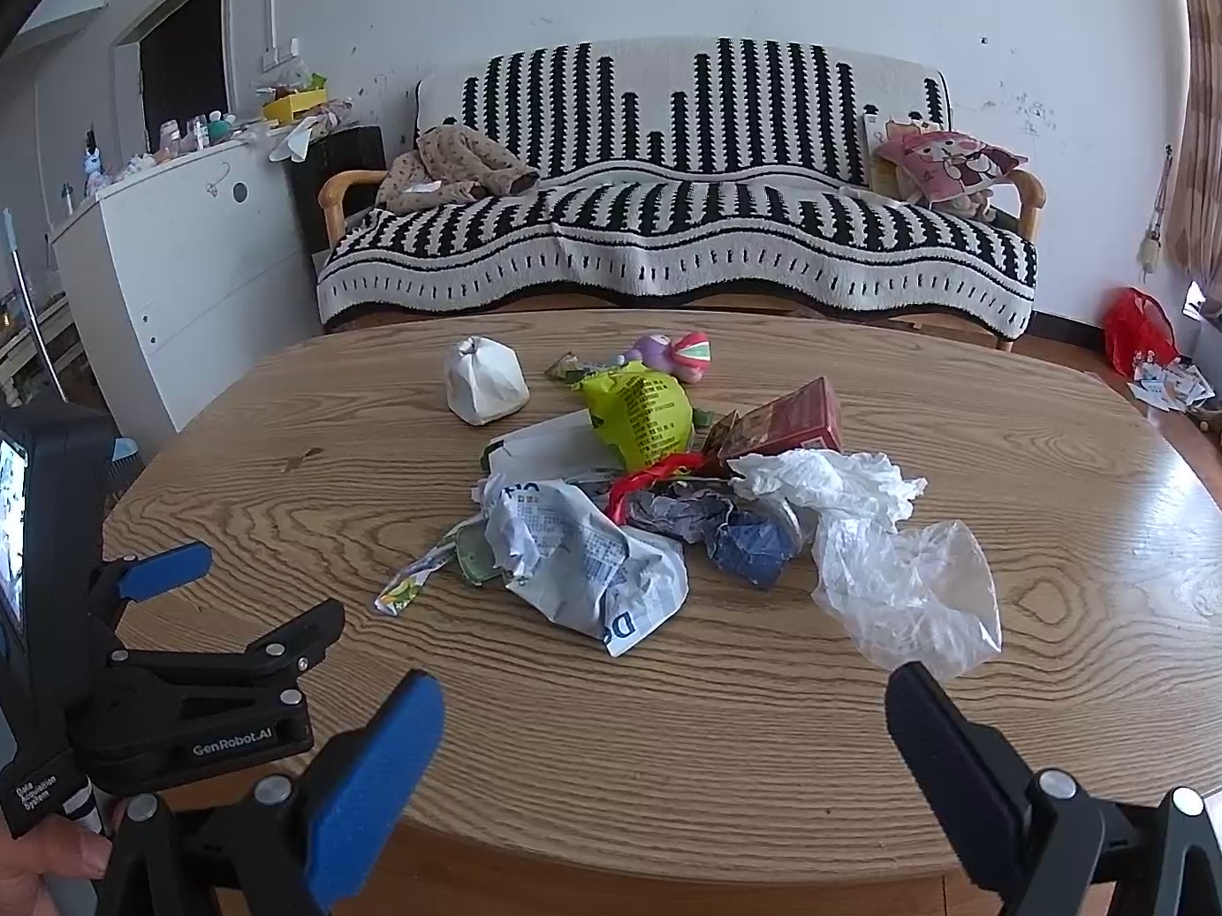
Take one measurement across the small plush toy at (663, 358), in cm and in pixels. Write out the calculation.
Real size: about 7.1 cm
Opposite edges: (623, 358), (709, 358)
Size in the image = 709 - 623 = 86 px
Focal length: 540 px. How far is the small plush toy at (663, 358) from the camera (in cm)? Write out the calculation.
Distance from the camera = focal length * real size / size in the image = 540 * 7.1 / 86 = 44.6 cm
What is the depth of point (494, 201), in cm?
103.1
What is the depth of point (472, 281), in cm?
101.0
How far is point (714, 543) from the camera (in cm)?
28.5
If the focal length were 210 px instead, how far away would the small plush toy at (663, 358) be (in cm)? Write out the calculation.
Distance from the camera = focal length * real size / size in the image = 210 * 7.1 / 86 = 17.3 cm
